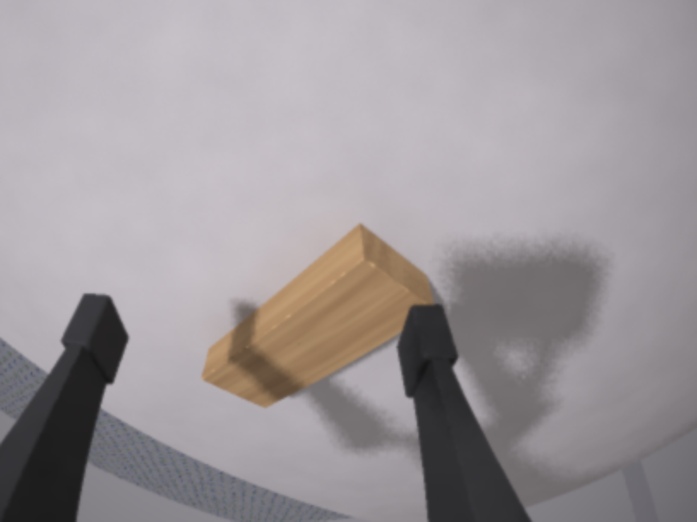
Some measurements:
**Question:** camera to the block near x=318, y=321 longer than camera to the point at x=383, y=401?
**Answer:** No.

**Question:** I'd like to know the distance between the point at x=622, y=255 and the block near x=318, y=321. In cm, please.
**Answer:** Roughly 13.5 cm.

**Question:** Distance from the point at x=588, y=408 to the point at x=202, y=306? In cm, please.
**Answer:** That's roughly 28.3 cm.

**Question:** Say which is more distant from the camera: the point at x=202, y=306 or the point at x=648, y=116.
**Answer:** The point at x=202, y=306 is further.

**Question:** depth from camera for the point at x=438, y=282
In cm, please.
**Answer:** The depth is 14.9 cm.

